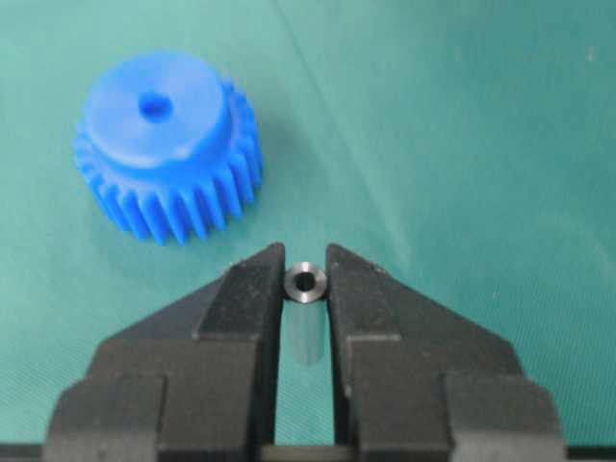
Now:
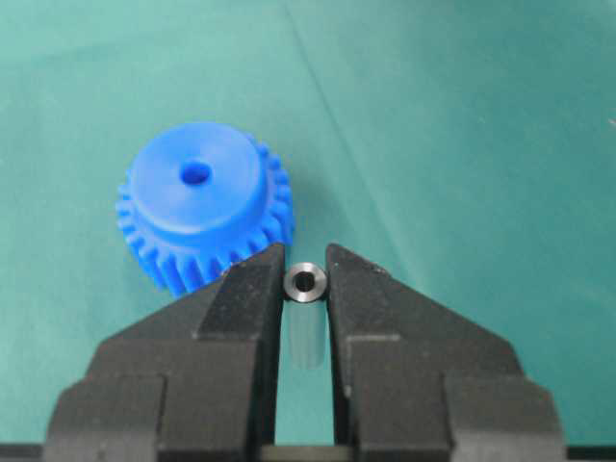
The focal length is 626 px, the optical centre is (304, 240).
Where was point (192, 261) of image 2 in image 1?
[154, 199]
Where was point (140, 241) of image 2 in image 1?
[98, 179]
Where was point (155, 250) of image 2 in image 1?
[115, 189]
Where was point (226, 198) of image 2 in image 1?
[188, 131]
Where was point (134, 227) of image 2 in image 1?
[93, 165]
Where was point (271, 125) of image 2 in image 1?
[238, 64]
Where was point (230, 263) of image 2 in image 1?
[194, 199]
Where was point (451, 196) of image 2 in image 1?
[425, 132]
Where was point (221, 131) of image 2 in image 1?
[182, 63]
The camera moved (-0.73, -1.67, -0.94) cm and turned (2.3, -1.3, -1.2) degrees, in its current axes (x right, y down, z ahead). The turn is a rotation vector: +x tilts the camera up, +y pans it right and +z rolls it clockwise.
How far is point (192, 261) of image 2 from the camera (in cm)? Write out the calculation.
Same point in image 1: (154, 199)
Lens distortion: small
Without the rotation = (154, 199) rotated by (-2.3, 1.3, 1.2) degrees = (170, 221)
Parallax in y = 221 − 261 = -40 px
Pixels from centre = 221 − 240 = -19 px
Depth = (focal length × move down − pixels from centre × move ahead) / parallax = (626 × (-1.67) − (-19) × (-0.94)) / (-40) = (-1045.42 − 17.86) / (-40) = -1063.28 / (-40) = 26.6 cm
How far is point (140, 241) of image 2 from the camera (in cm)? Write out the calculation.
Same point in image 1: (98, 179)
Lens distortion: small
Without the rotation = (98, 179) rotated by (-2.3, 1.3, 1.2) degrees = (115, 201)
Parallax in y = 201 − 241 = -40 px
Pixels from centre = 201 − 240 = -39 px
Depth = (focal length × move down − pixels from centre × move ahead) / parallax = (626 × (-1.67) − (-39) × (-0.94)) / (-40) = (-1045.42 − 36.66) / (-40) = -1082.08 / (-40) = 27.1 cm
